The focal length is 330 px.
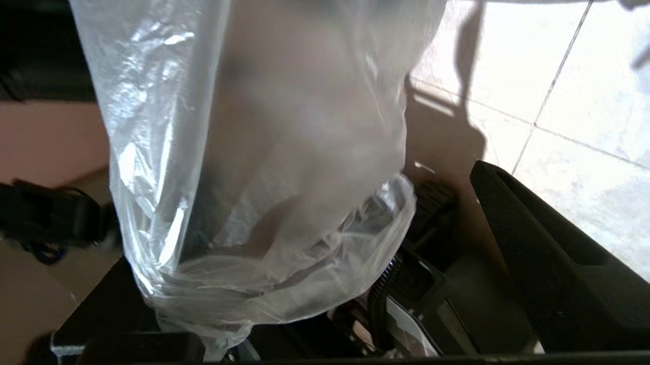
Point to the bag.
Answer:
[254, 177]

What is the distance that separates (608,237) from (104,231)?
2.376 ft

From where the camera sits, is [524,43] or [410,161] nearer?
[524,43]

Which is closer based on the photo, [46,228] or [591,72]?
[591,72]

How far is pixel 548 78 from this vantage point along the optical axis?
1.276 feet

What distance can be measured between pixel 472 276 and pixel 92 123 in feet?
2.466

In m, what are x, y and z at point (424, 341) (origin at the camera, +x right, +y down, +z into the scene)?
(0.123, 0.200, 0.409)

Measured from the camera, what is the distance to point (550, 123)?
0.411 metres

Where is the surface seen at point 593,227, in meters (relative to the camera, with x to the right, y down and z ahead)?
(0.355, 0.060, 0.431)

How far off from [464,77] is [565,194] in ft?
0.690

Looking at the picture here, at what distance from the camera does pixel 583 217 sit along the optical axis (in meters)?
0.436

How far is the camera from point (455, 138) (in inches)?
21.02

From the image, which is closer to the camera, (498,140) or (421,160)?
(498,140)

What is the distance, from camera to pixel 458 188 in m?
0.581

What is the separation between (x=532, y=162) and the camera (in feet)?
1.487

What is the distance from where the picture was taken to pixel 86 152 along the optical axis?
0.652 m

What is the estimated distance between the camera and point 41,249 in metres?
0.440

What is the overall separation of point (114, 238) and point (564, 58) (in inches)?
26.26
